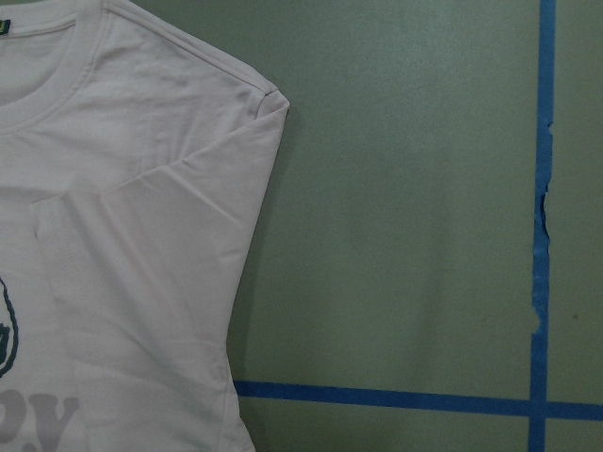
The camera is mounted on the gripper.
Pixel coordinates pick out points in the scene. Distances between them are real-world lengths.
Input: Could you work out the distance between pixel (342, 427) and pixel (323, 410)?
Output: About 1.5 cm
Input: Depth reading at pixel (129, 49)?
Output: About 29.5 cm
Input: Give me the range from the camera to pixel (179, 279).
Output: About 28.1 cm
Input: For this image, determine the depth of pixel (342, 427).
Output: About 27.0 cm
